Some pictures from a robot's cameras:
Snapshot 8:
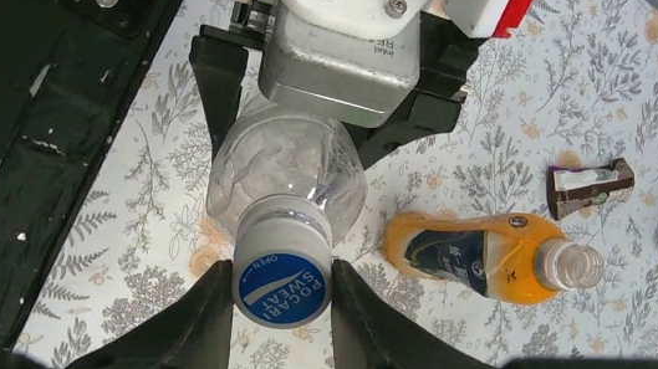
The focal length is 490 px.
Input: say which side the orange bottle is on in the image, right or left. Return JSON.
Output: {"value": "right"}
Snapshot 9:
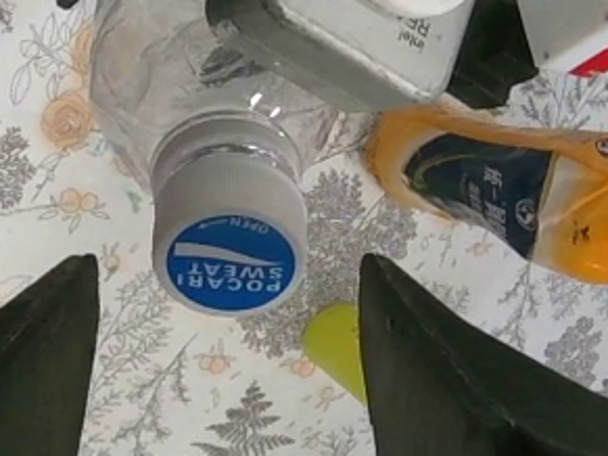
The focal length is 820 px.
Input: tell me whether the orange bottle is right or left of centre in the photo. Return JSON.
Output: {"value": "right"}
